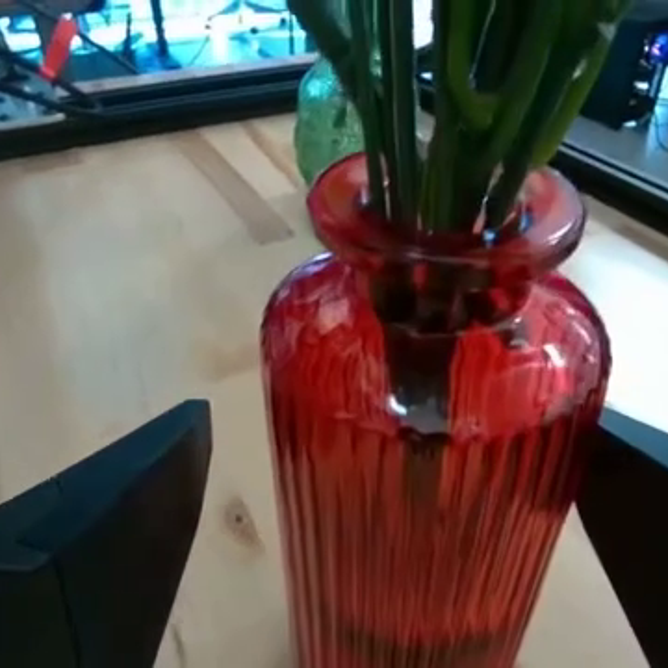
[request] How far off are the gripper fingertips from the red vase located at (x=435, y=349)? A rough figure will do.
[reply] 3 cm from the fingertips.
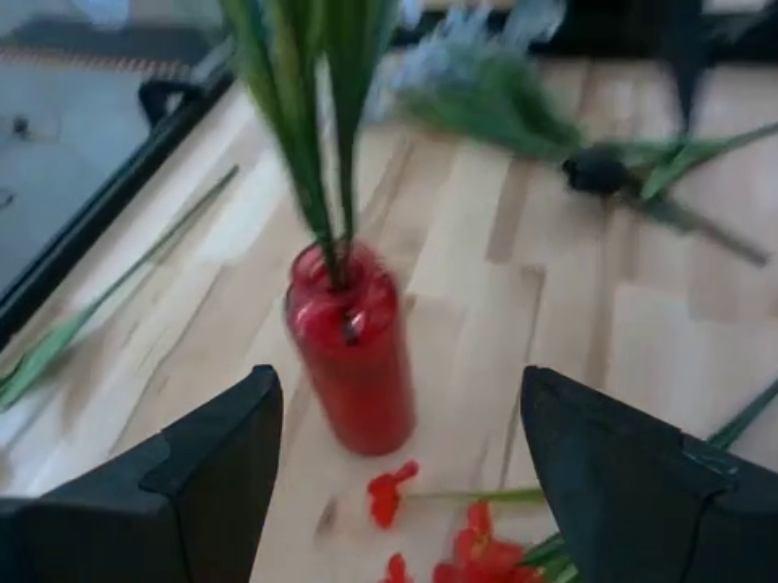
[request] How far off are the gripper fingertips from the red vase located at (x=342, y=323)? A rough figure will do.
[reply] 10 cm from the fingertips.
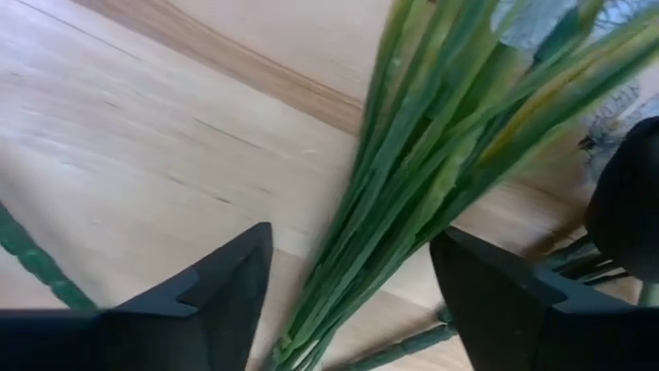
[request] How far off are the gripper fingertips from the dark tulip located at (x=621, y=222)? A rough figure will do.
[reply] 7 cm from the fingertips.
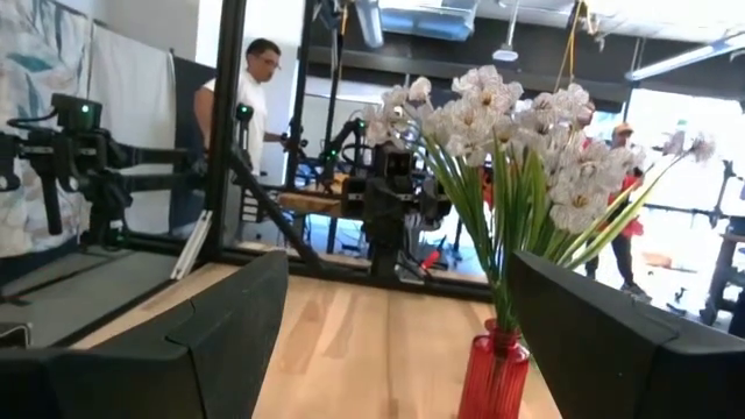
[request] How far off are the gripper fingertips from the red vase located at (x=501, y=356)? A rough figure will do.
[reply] 25 cm from the fingertips.
